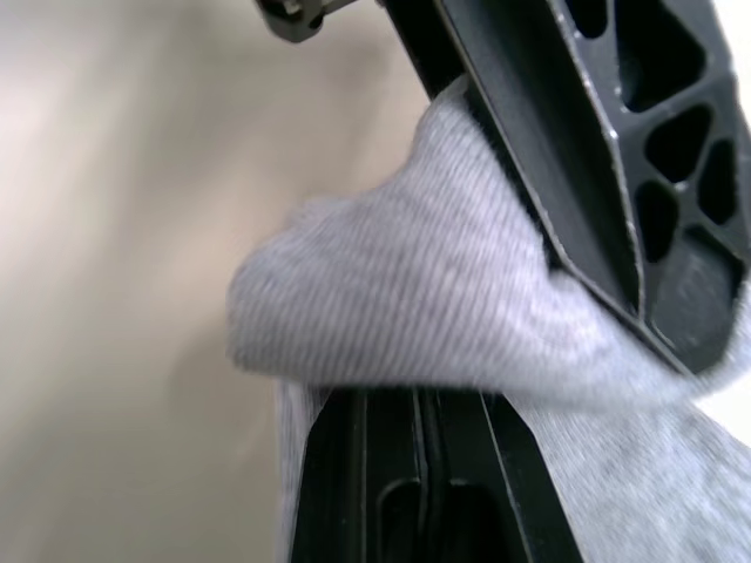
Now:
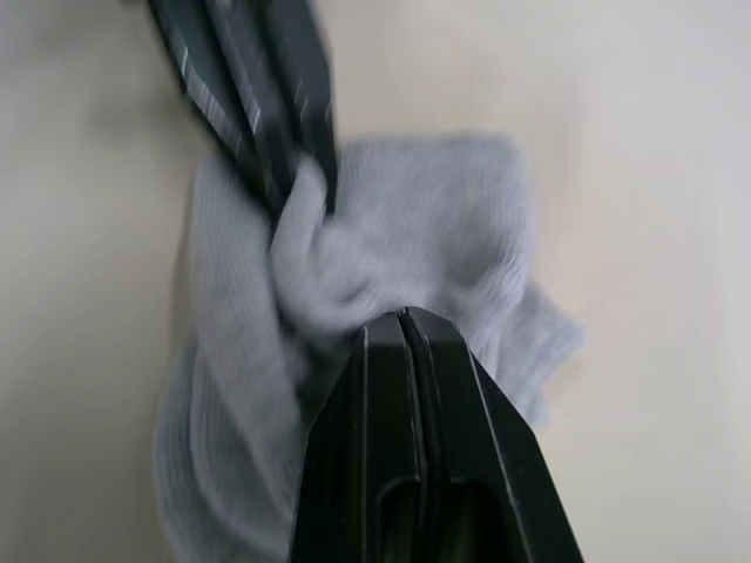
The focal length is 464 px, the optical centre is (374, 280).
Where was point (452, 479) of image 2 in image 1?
on the gripper
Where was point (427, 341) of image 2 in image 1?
on the gripper
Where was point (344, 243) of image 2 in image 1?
hidden
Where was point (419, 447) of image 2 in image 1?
on the gripper
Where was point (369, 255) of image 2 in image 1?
hidden
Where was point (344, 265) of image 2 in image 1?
hidden
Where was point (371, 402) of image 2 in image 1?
on the gripper
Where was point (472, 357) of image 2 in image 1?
on the gripper
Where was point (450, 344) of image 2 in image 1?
on the gripper
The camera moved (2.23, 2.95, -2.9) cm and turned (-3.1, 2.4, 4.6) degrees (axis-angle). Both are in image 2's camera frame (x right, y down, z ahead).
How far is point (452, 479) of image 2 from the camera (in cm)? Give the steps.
Match in image 1: it moves with the camera, so can't triangulate
Depth ≈ 5.5 cm
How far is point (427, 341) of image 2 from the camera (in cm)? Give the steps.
Match in image 1: it moves with the camera, so can't triangulate
Depth ≈ 7.3 cm
